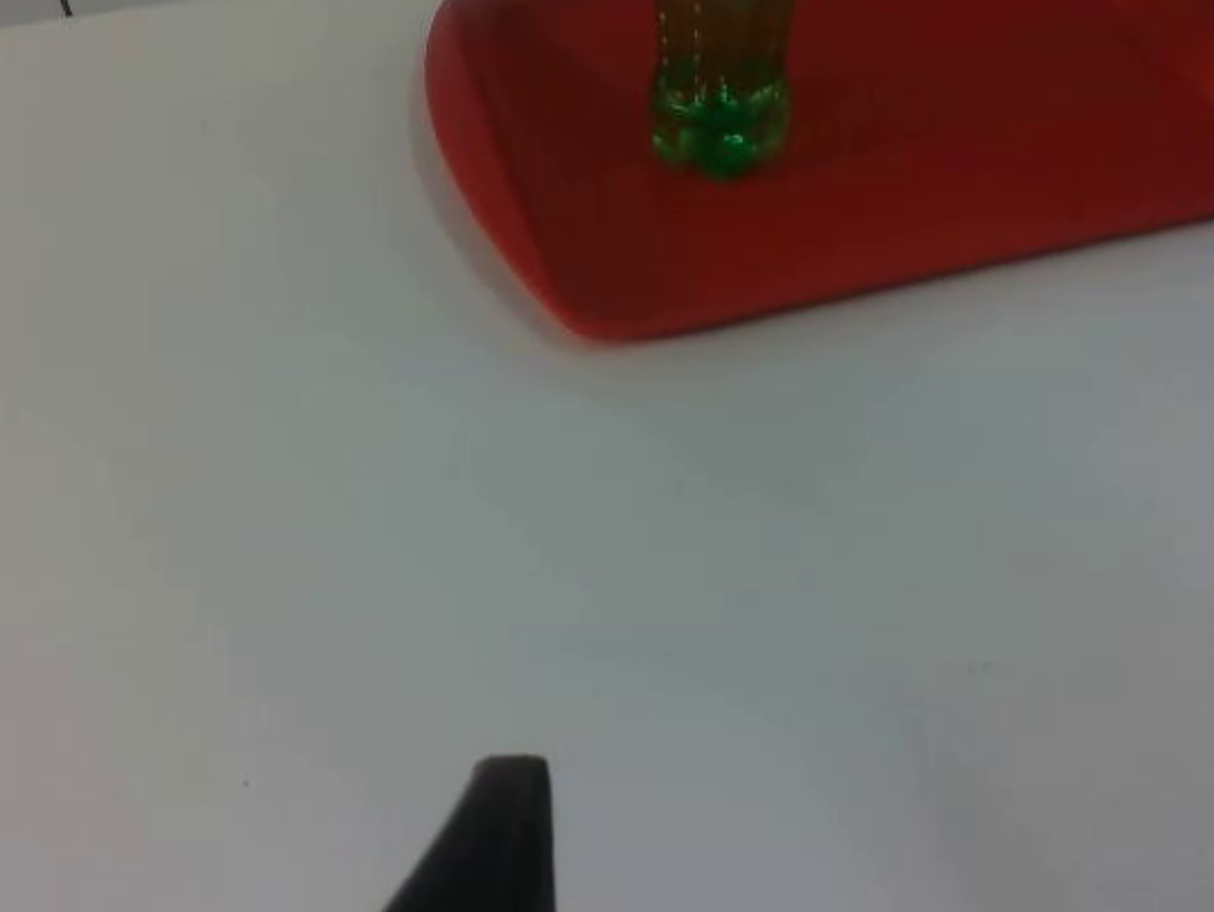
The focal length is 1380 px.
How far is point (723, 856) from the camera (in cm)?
41.6
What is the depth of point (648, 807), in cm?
42.7
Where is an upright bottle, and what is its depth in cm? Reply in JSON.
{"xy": [718, 39], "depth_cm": 56.5}
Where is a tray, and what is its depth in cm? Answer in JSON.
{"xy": [939, 199], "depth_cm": 60.4}
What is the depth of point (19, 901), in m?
0.411
